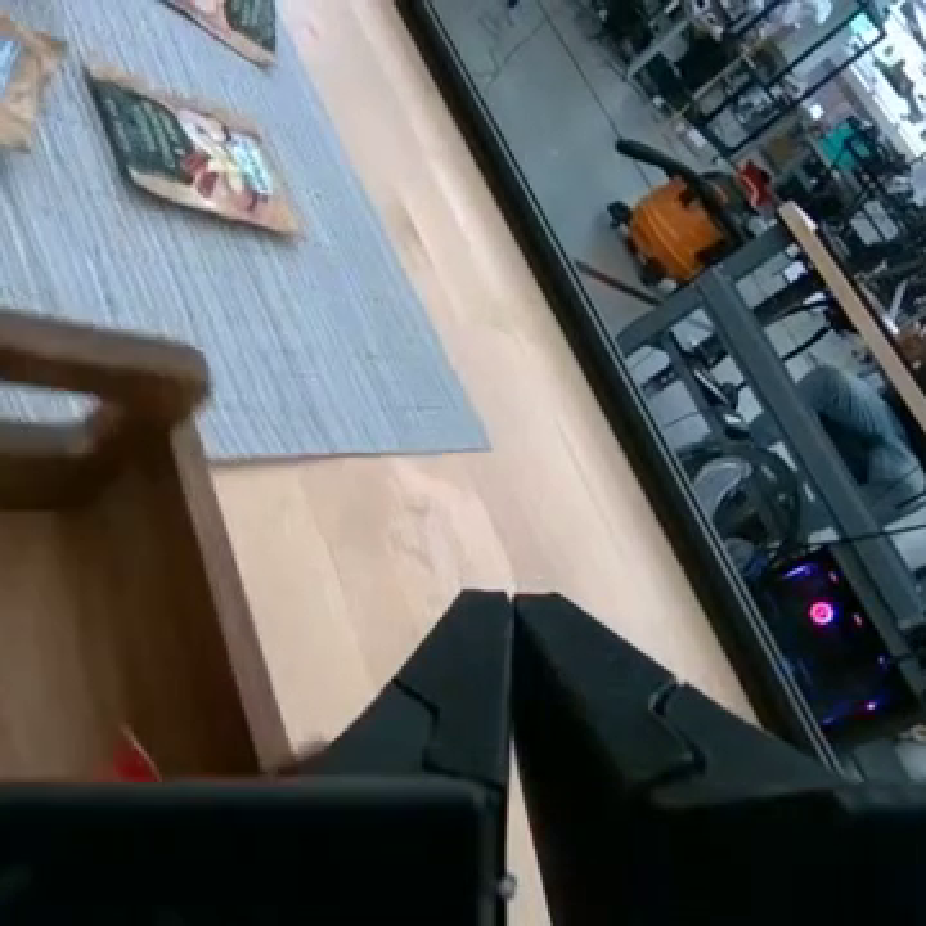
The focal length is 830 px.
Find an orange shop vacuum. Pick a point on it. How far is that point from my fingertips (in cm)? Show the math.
Where the fingertips would meet: pixel (508, 606), depth ~ 10.9 cm
Orange shop vacuum: pixel (682, 227), depth ~ 372.6 cm
Forward = object depth - fingertip depth = 372.6 - 10.9 = 361.7 cm
Right of the fingertips ~ 114.1 cm
Down from the fingertips ~ -109.6 cm
Total distance = sqrt(forward**2 + right**2 + down**2) = sqrt(361.7**2 + 114.1**2 + (-109.6)**2) = 394.8 cm
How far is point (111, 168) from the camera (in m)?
0.268
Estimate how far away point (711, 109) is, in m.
4.447
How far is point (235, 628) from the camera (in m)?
0.157
